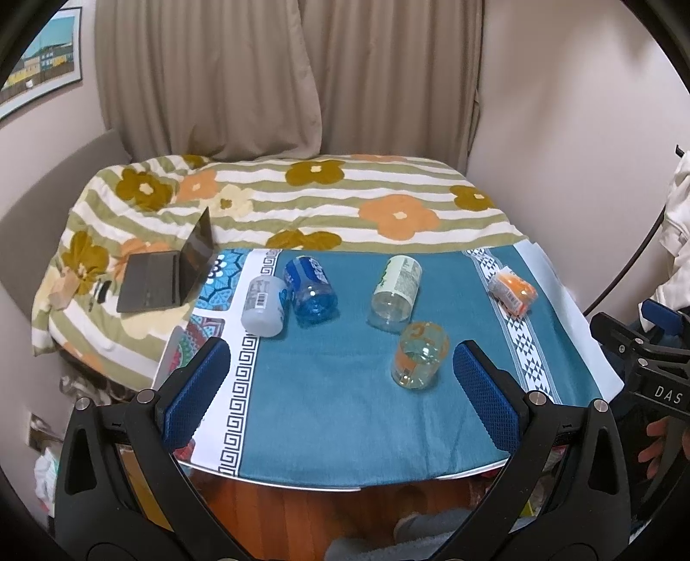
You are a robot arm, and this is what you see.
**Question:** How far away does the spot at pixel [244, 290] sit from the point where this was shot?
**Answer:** 0.435 m

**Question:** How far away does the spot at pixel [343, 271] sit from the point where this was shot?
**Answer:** 0.476 m

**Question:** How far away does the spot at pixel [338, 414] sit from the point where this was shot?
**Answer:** 0.292 m

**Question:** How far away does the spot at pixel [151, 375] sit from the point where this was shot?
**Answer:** 0.494 m

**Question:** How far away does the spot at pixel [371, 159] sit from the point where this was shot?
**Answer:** 1.281 m

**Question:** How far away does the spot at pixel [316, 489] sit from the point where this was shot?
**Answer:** 0.217 m

